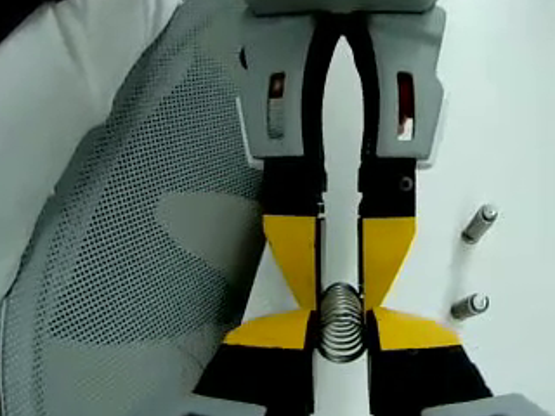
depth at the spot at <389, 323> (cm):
10
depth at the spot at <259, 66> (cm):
14
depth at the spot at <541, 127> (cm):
30
